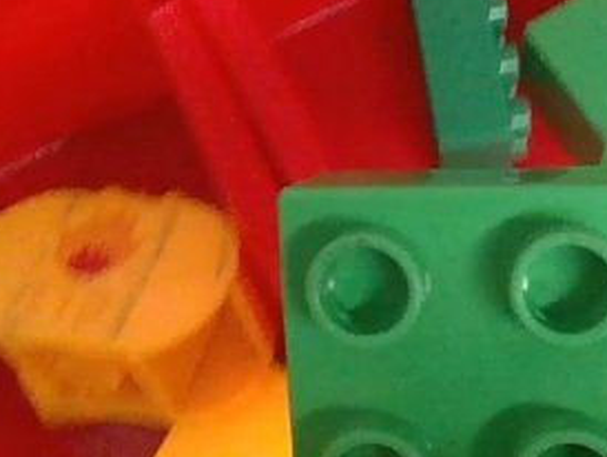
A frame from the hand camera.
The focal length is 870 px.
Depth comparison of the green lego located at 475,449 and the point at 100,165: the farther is the point at 100,165.
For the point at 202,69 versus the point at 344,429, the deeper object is the point at 202,69.
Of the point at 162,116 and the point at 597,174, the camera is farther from the point at 162,116.
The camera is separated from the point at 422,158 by 24.6cm.
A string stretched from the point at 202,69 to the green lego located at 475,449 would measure 12.6cm.
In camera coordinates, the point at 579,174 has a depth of 7.7cm.
